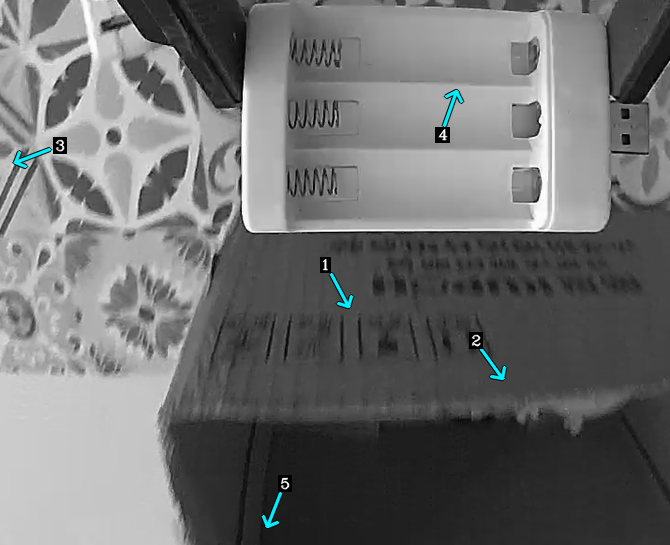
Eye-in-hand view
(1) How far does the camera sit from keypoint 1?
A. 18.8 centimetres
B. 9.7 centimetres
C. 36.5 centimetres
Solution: A. 18.8 centimetres
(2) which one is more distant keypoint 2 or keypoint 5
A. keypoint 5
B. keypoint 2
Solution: A. keypoint 5
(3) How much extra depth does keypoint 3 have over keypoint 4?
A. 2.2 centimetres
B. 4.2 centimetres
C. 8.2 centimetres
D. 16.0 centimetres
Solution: D. 16.0 centimetres
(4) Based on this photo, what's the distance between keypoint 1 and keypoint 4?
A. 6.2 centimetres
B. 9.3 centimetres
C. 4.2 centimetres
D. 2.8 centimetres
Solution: B. 9.3 centimetres
